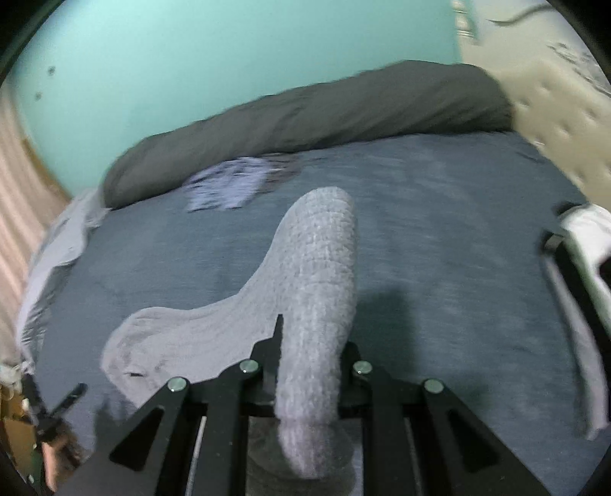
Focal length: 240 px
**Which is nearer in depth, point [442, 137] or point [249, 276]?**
point [249, 276]

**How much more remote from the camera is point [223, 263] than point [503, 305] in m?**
0.211

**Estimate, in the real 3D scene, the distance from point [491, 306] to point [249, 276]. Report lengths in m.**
0.416

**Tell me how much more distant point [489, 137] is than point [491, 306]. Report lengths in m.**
0.234

